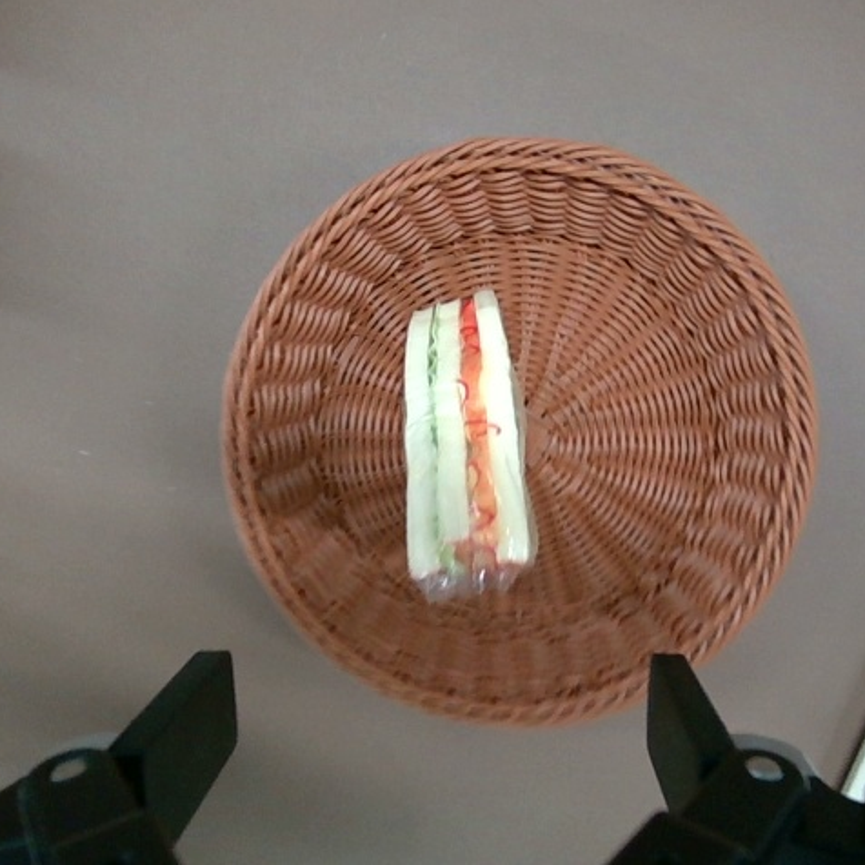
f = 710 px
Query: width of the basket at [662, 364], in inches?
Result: Somewhere near 11.4 inches.
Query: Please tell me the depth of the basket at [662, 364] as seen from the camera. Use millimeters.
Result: 380 millimeters.
